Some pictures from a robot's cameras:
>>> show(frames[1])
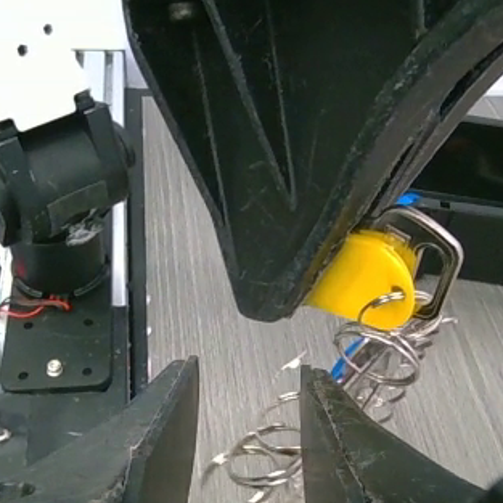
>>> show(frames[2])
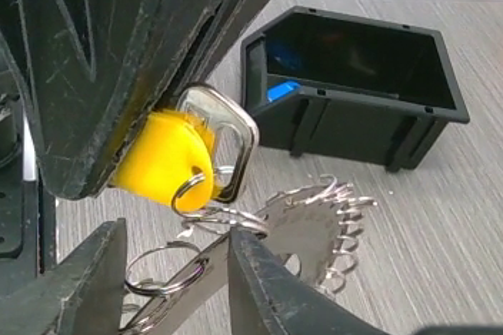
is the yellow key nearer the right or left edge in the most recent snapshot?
Left.
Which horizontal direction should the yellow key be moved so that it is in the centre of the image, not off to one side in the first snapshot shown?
Left.
